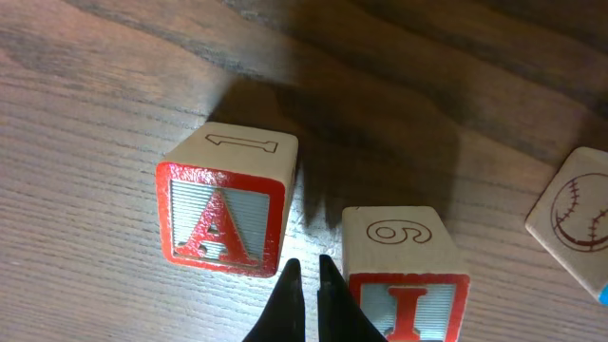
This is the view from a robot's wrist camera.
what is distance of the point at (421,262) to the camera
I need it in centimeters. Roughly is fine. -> Approx. 8 centimeters.
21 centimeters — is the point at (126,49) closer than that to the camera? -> Yes.
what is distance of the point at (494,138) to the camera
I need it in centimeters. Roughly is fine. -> Approx. 9 centimeters.
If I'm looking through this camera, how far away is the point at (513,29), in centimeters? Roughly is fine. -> Approx. 8 centimeters.
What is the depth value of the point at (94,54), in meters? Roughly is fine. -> Approx. 0.09 meters.
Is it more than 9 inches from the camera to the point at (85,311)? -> No.
